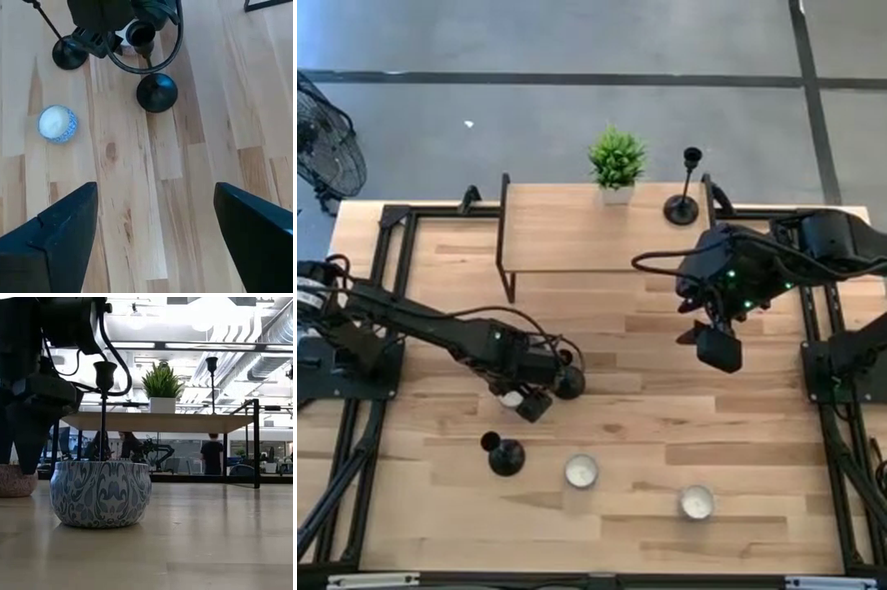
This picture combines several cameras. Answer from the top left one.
[request] Along the gripper's pointing direction, how far is the fingertip plane from the blue-patterned tealight at (58, 123)?
[reply] 12.8in
[request] Say whether the blue-patterned tealight at (58, 123) is left of the gripper.
[reply] Yep
